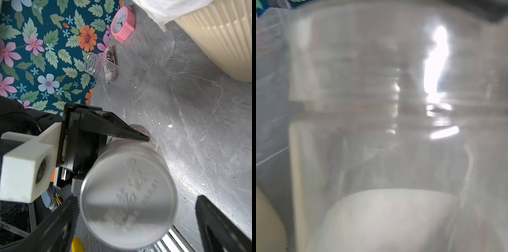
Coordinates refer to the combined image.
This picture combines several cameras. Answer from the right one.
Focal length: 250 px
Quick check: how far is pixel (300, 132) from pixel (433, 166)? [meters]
roughly 0.037 m

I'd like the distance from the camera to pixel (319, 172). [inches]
roughly 2.7 in

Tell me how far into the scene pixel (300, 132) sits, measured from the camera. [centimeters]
roughly 7.0 cm

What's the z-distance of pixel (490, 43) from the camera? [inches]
roughly 2.0 in

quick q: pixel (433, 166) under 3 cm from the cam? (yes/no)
no

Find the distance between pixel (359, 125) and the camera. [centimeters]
roughly 6.1 cm

